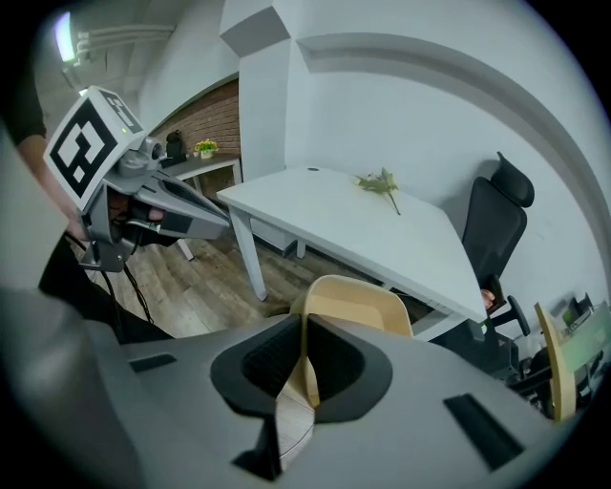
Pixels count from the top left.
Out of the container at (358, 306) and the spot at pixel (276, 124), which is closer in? That would be the container at (358, 306).
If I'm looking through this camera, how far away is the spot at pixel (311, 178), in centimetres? Estimated at 62.3 centimetres.
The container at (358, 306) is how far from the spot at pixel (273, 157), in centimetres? Roughly 91.3 centimetres.
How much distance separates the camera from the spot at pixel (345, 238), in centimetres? I'd say 30.7 centimetres.
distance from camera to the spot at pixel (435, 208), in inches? I'd say 22.1 inches.
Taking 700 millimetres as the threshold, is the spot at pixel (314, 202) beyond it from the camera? Nope
